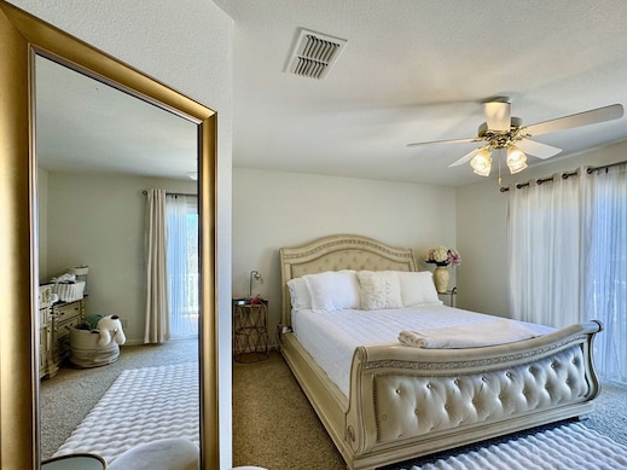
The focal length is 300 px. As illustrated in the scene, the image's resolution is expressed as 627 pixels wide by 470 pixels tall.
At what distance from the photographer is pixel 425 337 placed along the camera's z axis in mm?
1730

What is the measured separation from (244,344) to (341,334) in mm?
1836

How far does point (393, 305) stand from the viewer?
11.4 ft

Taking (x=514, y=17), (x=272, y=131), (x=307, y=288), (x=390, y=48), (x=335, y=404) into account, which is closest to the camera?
(x=514, y=17)

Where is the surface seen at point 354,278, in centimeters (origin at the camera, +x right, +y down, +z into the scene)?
(52, 54, 363)

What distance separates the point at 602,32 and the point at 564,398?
220 cm

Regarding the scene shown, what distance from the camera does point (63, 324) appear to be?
35.9 inches

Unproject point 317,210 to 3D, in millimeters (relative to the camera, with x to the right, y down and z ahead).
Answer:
(77, -311, 4149)

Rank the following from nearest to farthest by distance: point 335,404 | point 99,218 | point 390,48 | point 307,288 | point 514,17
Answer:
point 99,218
point 514,17
point 390,48
point 335,404
point 307,288

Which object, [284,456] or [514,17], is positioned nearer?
[514,17]

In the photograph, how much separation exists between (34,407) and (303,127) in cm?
234

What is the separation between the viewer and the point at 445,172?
155 inches

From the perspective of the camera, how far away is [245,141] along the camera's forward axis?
9.86ft

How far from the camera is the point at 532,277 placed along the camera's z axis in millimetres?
3364

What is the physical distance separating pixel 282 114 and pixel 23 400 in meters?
2.13

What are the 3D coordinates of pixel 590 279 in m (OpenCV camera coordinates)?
(2.73, 0.44, 2.74)

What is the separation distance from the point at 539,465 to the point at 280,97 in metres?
2.78

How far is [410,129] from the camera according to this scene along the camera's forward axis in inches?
102

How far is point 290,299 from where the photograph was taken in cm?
370

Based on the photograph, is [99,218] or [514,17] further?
[514,17]

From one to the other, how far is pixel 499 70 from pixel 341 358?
1961 millimetres

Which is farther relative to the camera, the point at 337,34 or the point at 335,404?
the point at 335,404

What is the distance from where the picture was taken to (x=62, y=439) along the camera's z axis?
2.82 ft
